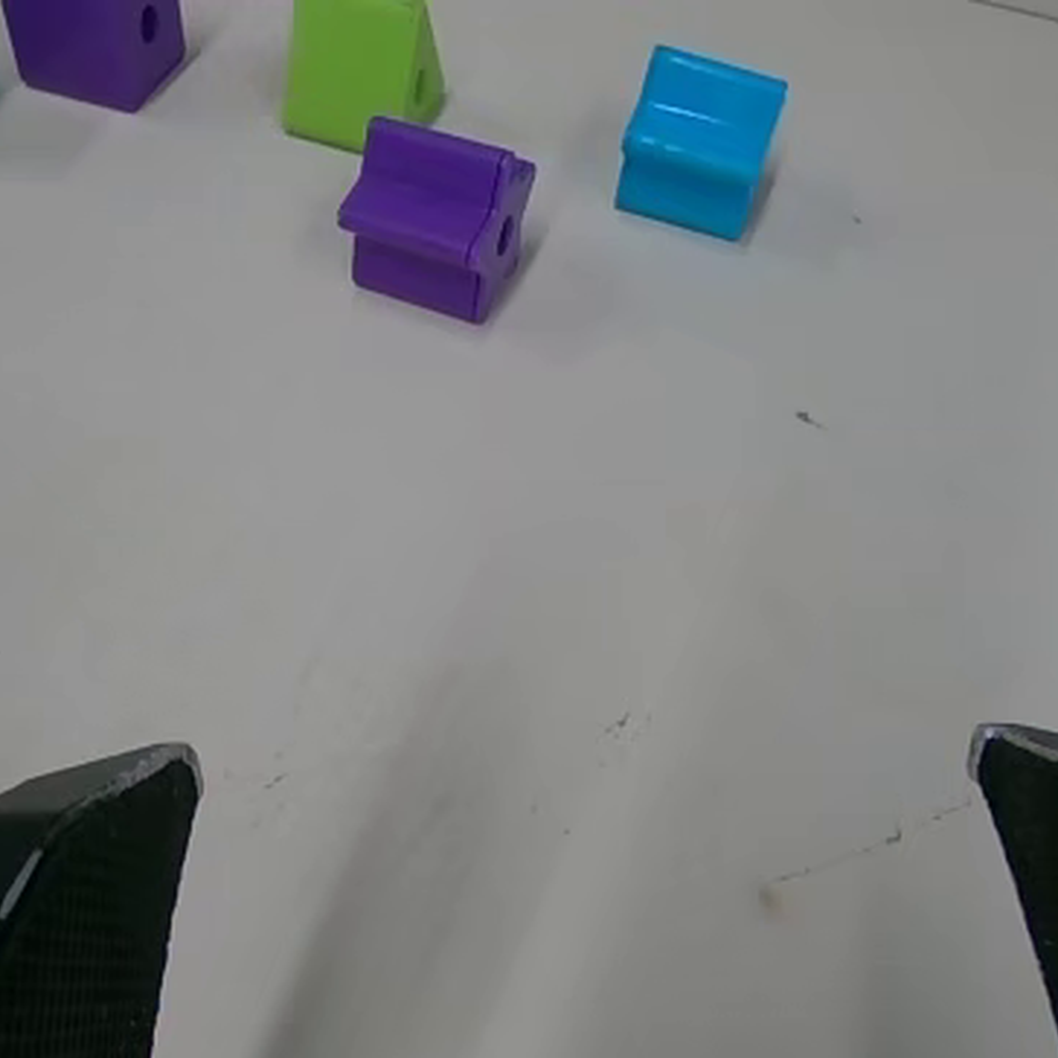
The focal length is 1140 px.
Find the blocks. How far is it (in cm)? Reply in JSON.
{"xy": [437, 207], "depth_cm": 22.2}
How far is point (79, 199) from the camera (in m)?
0.258
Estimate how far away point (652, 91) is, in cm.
25.0
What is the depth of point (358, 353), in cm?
23.7
